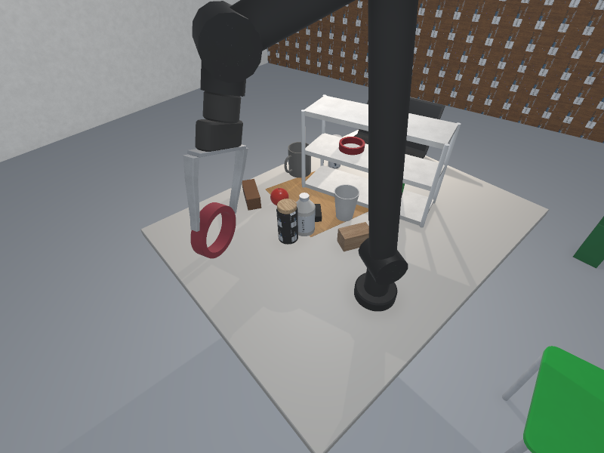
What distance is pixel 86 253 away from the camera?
232.8cm

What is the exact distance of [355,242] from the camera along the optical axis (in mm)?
1044

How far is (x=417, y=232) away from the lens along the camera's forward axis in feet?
3.659

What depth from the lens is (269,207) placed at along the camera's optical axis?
4.010ft

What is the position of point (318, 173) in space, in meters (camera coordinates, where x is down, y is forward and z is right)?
(-0.215, 1.356, 0.066)

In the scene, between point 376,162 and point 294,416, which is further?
point 294,416

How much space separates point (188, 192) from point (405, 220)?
836 mm

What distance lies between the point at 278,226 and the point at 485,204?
30.24 inches

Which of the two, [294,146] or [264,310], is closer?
[264,310]

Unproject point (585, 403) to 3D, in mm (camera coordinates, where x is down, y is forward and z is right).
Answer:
(605, 1147, 969)

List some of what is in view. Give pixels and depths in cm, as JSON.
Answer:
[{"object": "cup", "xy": [346, 204], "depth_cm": 109.9}, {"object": "block", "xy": [251, 194], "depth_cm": 120.1}]

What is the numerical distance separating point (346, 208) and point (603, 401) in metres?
1.106

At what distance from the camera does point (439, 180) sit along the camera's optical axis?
3.822ft

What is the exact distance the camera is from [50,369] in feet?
5.637

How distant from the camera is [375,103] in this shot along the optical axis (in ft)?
1.744

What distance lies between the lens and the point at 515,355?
1.757m

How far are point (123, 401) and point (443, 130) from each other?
5.898ft
